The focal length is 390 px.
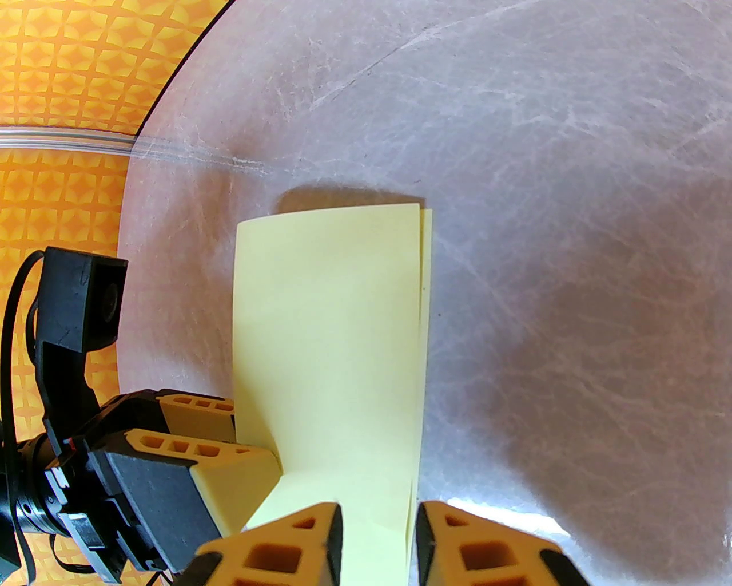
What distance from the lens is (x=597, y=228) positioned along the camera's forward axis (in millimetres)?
83

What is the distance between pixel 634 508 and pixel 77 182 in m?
0.823

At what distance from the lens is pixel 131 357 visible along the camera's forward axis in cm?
43.6

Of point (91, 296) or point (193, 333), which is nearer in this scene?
point (91, 296)

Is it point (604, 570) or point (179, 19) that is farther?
point (179, 19)

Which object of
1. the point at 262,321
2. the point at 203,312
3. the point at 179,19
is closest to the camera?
the point at 262,321

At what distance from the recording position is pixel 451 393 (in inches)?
4.51

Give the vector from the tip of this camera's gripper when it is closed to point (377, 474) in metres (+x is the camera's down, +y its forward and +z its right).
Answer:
(0.009, 0.042, 0.000)

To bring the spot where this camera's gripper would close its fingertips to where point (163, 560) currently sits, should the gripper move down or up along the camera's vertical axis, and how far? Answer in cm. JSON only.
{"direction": "down", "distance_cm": 5.2}

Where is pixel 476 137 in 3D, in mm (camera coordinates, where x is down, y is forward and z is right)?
(-55, 106, 32)

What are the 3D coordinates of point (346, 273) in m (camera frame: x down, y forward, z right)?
(-0.015, 0.137, -0.009)

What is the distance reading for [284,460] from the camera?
0.147 m

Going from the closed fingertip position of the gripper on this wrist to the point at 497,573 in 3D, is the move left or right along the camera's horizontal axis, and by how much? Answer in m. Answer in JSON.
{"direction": "right", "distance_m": 0.022}

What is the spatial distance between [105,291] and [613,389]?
0.189 metres

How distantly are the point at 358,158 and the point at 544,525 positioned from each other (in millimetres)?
144

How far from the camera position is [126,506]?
4.38 inches

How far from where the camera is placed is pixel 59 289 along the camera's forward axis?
4.57 inches

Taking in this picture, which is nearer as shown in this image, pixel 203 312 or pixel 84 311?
pixel 84 311

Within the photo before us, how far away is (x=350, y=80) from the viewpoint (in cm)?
14.5

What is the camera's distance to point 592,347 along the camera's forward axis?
0.085m

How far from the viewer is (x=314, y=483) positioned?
143mm

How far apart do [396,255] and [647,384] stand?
89mm

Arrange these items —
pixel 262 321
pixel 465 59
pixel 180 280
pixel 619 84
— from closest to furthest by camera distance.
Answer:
pixel 619 84, pixel 465 59, pixel 262 321, pixel 180 280

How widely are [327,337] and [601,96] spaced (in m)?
0.122

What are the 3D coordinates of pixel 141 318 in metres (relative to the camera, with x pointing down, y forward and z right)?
(0.004, 0.383, -0.267)

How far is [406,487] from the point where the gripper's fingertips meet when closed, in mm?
39

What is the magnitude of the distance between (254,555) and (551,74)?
0.145 metres
